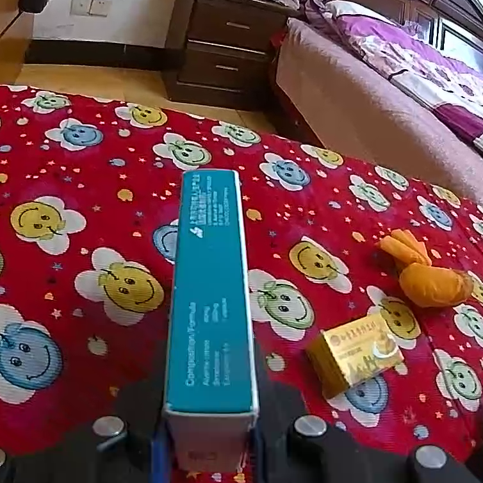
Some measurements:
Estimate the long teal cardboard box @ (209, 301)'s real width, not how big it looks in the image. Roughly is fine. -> about 18 mm
